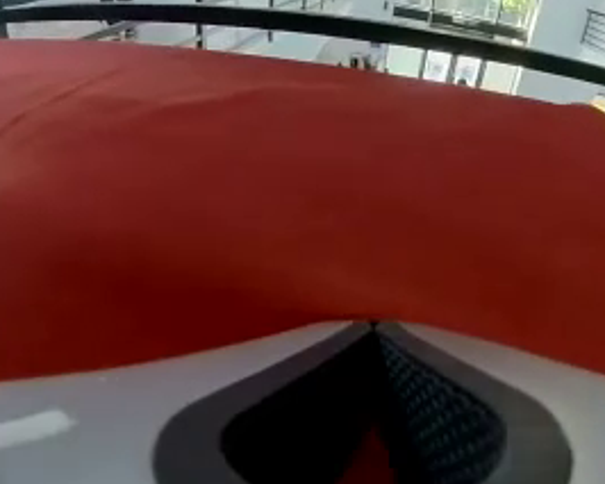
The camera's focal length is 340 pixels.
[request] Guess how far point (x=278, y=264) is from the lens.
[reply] The depth is 0.151 metres.
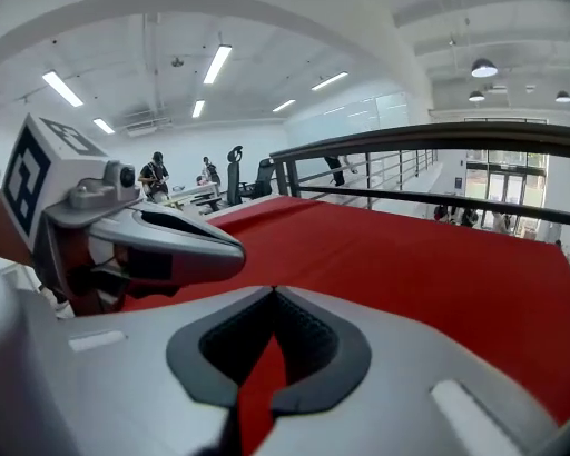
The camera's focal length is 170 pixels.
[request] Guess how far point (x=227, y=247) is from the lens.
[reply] The depth is 0.106 metres.
